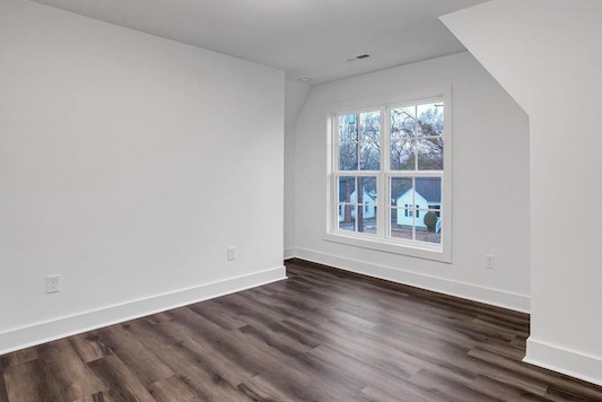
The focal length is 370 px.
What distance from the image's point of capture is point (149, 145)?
332 centimetres

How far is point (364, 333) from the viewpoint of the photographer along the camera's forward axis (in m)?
2.87

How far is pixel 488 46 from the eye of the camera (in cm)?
250

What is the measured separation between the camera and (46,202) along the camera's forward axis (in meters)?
2.81

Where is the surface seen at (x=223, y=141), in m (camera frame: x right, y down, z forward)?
(-0.80, -0.62, 3.82)

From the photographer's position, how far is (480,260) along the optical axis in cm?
354

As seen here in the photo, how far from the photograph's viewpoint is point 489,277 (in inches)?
138

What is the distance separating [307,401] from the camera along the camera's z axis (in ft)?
6.73

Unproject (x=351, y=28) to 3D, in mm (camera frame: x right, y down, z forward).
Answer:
(427, -1442, 3007)

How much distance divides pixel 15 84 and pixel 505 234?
4.13 m

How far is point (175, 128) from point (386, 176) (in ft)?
8.00

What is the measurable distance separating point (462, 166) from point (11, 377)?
12.7 feet

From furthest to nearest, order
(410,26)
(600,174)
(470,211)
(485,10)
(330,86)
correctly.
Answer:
(330,86) → (470,211) → (410,26) → (485,10) → (600,174)

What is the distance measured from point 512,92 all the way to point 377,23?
1.17m

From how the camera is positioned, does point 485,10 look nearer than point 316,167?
Yes

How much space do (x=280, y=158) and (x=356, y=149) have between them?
3.52 feet

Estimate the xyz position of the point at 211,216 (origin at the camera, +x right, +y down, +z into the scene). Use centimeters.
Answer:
(-90, 15, 377)

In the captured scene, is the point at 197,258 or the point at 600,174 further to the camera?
the point at 197,258

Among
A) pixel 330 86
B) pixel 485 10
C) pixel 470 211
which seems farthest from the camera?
pixel 330 86

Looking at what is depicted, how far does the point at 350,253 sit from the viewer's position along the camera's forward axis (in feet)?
15.6

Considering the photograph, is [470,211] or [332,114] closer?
[470,211]

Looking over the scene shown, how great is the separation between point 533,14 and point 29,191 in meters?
3.67

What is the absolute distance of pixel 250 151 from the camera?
406cm
